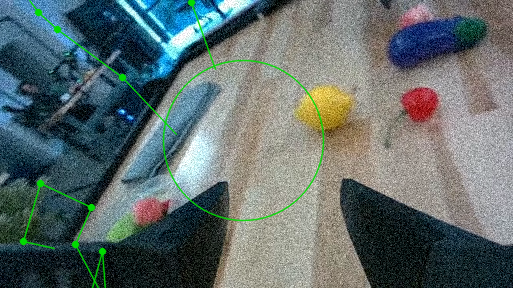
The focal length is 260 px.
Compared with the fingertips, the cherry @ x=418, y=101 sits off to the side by 11.7 centimeters to the right.
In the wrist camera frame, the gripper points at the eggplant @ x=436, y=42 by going up.
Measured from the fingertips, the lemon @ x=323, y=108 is 16.0 centimeters away.
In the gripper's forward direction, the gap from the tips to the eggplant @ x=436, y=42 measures 15.4 centimeters.
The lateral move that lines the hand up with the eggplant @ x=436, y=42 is 14.9 centimeters to the right.
